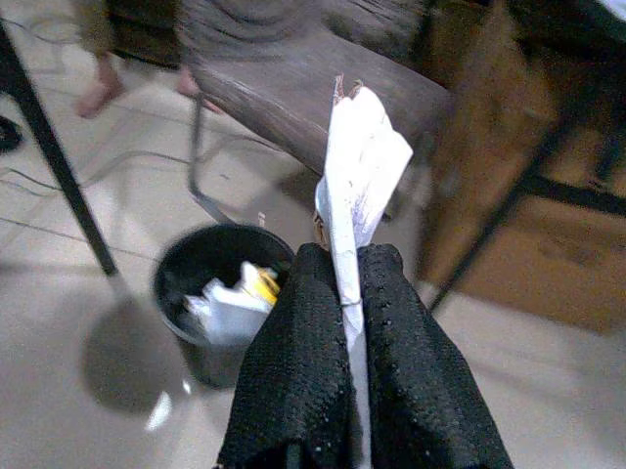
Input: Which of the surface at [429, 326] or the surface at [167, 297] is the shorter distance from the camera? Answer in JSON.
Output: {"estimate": "surface at [429, 326]"}
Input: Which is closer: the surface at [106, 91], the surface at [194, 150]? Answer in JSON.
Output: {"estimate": "surface at [194, 150]"}
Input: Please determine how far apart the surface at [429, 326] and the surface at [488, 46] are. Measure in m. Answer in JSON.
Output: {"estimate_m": 1.147}
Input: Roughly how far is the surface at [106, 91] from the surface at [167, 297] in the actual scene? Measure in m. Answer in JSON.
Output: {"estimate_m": 0.884}
